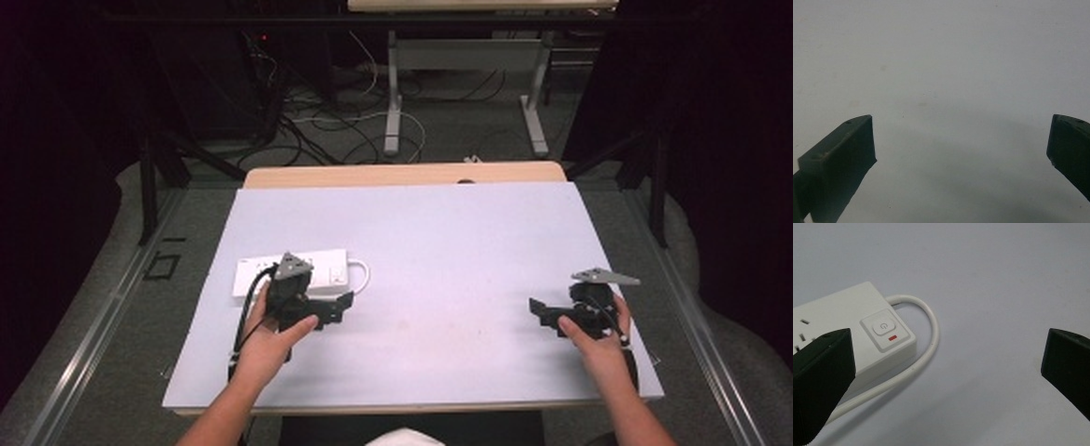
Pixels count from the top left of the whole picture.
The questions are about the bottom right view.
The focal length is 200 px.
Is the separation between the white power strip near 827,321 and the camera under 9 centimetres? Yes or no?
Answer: no
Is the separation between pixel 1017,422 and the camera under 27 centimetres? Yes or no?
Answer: yes
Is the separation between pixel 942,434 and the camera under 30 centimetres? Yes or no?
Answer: yes
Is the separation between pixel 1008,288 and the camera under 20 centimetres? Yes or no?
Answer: no
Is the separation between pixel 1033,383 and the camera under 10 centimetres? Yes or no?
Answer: no
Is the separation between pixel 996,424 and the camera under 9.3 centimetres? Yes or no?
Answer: no
